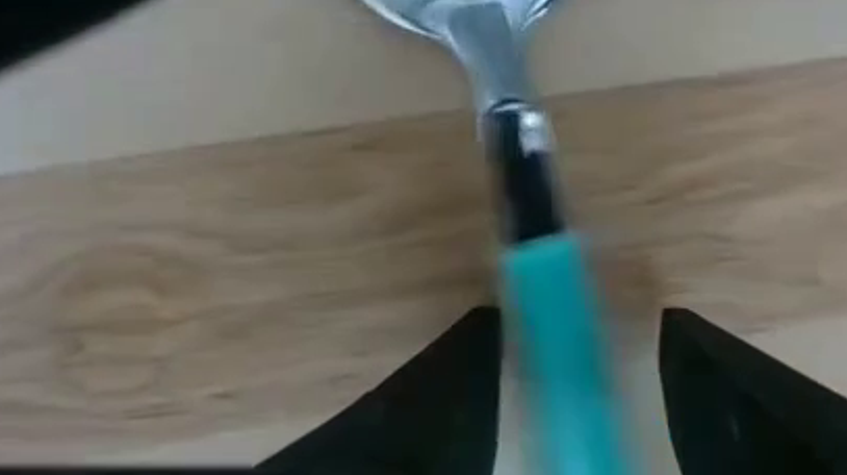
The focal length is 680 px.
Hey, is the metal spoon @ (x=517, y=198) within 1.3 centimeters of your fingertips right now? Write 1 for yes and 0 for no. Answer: 0
